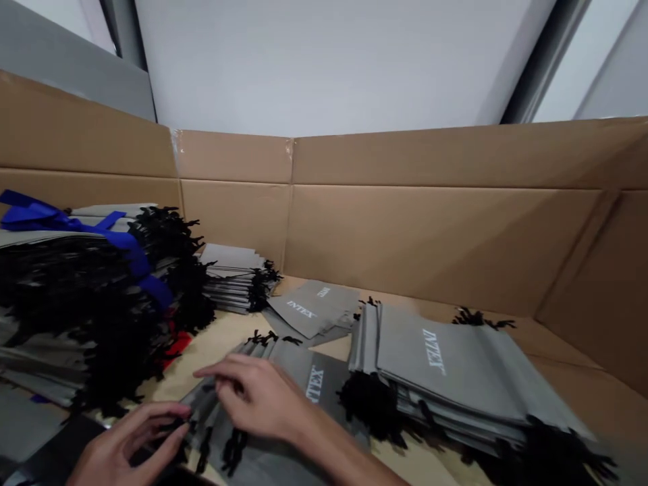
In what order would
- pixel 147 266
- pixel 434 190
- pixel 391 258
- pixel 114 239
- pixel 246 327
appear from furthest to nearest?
pixel 391 258
pixel 434 190
pixel 246 327
pixel 147 266
pixel 114 239

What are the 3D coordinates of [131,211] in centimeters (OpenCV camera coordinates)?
(-29.3, -6.5, 26.4)

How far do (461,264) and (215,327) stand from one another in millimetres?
697

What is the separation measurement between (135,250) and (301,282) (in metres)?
0.580

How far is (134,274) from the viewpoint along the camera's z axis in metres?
0.254

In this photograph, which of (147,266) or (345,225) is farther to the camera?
(345,225)

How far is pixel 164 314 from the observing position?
0.329 m

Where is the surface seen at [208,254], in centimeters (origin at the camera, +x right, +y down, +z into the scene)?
(-38.6, 5.1, 64.2)

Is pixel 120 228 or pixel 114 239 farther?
pixel 120 228

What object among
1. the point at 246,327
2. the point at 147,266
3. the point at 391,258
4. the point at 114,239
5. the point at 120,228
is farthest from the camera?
the point at 391,258

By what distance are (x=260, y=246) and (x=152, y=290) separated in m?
0.456

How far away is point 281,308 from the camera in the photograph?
56.9 cm

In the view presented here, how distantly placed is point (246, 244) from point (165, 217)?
1.419 ft

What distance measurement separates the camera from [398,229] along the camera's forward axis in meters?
0.701

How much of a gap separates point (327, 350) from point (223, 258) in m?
0.451

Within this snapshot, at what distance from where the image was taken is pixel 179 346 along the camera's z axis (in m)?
0.370

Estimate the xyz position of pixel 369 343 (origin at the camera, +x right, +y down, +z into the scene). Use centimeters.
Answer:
(6.4, 20.4, 35.5)

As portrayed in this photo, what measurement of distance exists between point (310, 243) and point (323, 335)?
1.242 feet

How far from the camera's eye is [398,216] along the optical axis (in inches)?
27.04

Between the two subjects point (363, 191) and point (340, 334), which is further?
point (363, 191)

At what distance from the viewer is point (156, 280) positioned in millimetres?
303

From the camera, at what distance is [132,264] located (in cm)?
24.6

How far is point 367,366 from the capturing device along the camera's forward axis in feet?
1.036
